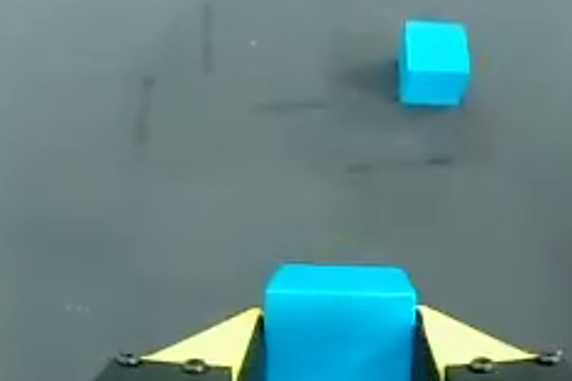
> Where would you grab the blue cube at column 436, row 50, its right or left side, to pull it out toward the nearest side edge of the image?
Right
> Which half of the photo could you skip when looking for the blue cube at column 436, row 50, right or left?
Left
